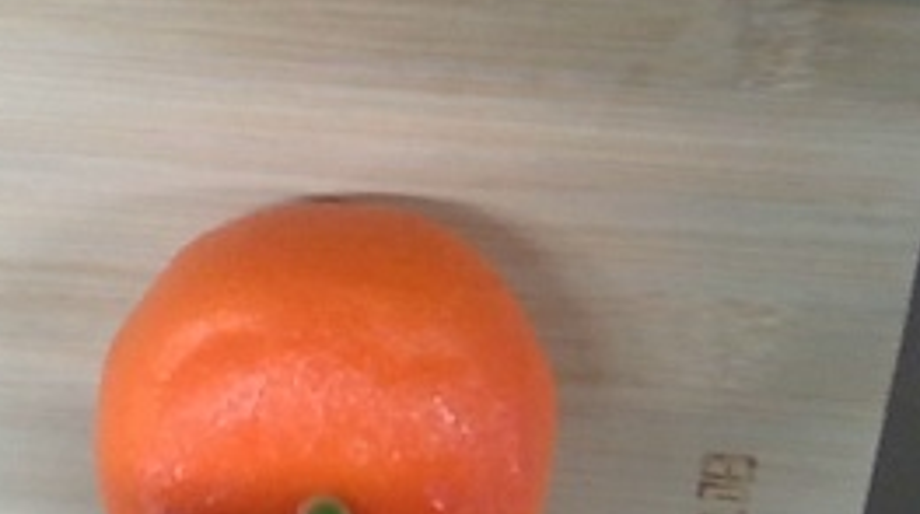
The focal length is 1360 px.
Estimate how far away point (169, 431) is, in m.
0.203
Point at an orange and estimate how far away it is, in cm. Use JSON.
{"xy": [330, 410], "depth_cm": 19.7}
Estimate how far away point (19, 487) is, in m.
0.266
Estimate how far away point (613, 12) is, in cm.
22.7
